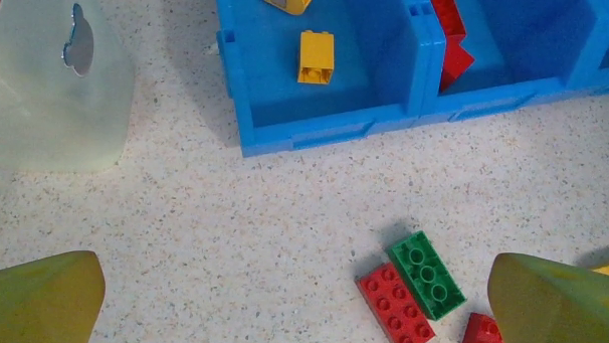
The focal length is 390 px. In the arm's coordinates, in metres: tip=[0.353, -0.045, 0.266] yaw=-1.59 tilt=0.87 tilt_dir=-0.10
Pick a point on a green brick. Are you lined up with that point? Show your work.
Green brick: at (427, 279)
Going straight down, the gripper lands at: (267, 285)
Offset right in the picture ~ 0.132 m
Offset up in the picture ~ 0.005 m
Picture right, in the arm's axes = (cos(yaw), sin(yaw)) = (cos(-1.59), sin(-1.59)) = (-0.019, -1.000)
Picture up, in the arm's axes = (-sin(yaw), cos(yaw)) = (1.000, -0.019)
Move = offset right * picture right + offset up * picture up = 0.132 * (-0.019, -1.000) + 0.005 * (1.000, -0.019) = (0.002, -0.132) m
New position = tip + move = (0.353, -0.045) + (0.002, -0.132) = (0.355, -0.177) m
Length of the move = sqrt(0.002**2 + (-0.132)**2) = 0.132 m
Lined up (within 0.02 m)? 0.132 >= 0.02, so no
